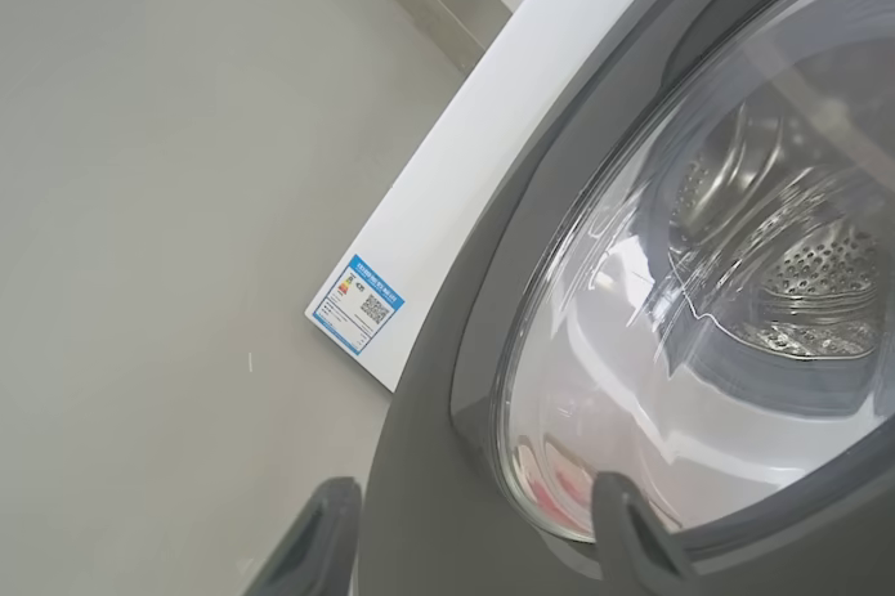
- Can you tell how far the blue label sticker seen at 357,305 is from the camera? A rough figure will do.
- around 0.68 metres
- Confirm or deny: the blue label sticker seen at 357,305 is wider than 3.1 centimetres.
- yep
